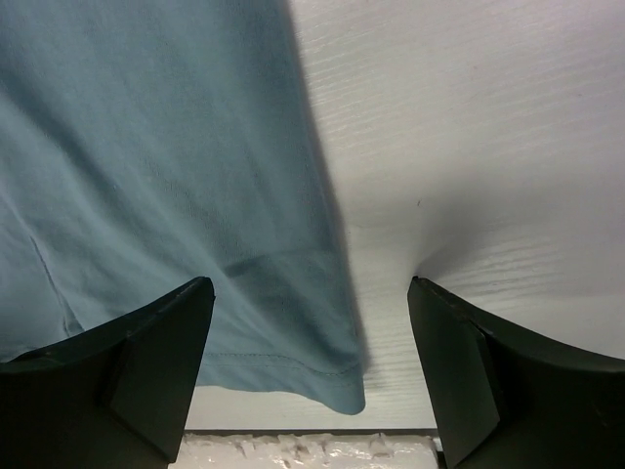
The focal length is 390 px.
The gap between the jaw tips and the cloth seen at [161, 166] is about 0.071 meters.
